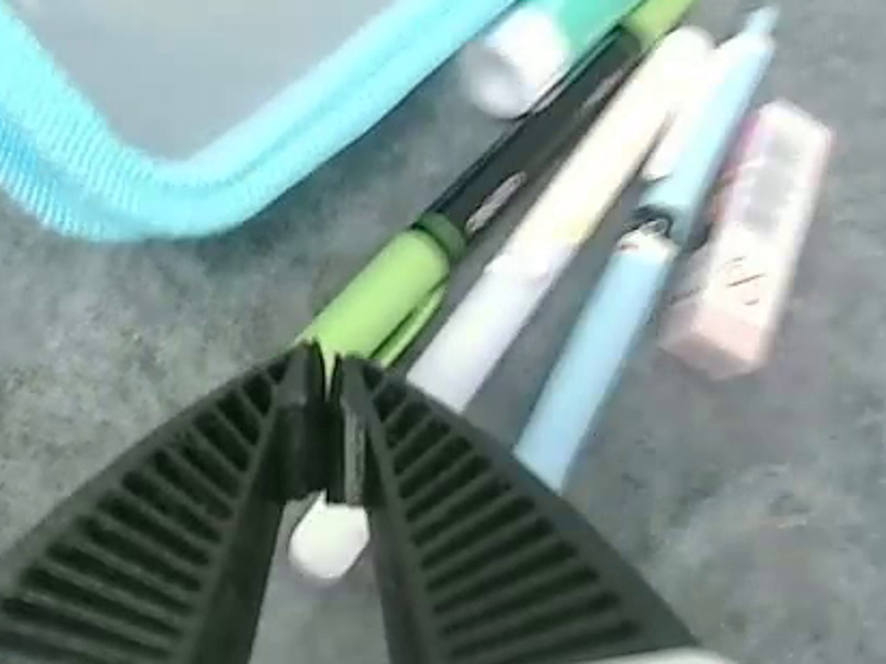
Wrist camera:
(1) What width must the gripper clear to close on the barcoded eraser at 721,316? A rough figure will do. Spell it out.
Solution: two centimetres
